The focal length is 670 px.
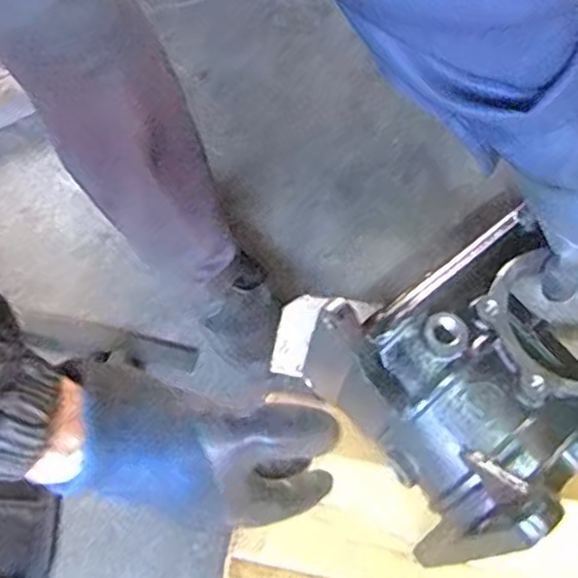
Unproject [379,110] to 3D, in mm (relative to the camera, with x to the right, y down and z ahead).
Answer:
(131, -260, 943)

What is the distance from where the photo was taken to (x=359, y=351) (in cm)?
46.4

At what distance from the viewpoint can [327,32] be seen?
3.306 ft

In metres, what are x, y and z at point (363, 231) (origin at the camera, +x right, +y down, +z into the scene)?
(0.101, -0.078, 0.890)

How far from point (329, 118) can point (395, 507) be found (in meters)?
0.556

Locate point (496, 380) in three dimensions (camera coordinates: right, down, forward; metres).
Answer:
(0.144, 0.063, 0.462)

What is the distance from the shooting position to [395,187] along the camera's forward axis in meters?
0.910

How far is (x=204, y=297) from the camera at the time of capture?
0.798m

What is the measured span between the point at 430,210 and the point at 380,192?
0.240 ft

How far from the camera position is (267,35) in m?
1.030

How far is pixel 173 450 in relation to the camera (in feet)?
1.100

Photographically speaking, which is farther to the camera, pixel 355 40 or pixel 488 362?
pixel 355 40

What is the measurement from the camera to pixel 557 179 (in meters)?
0.402

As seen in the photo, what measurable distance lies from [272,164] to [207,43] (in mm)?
254

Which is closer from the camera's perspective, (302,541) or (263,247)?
(302,541)

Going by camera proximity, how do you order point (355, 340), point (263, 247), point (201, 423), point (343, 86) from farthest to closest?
point (343, 86)
point (263, 247)
point (355, 340)
point (201, 423)

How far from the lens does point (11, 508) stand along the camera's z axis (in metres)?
0.736

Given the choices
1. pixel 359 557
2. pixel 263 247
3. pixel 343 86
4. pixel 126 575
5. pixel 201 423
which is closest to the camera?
pixel 201 423

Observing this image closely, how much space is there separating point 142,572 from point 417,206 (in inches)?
21.51

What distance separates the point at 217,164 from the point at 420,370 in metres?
0.545

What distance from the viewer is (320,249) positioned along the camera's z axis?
0.874 m

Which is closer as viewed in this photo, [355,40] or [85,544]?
[85,544]

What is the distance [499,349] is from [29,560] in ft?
1.885
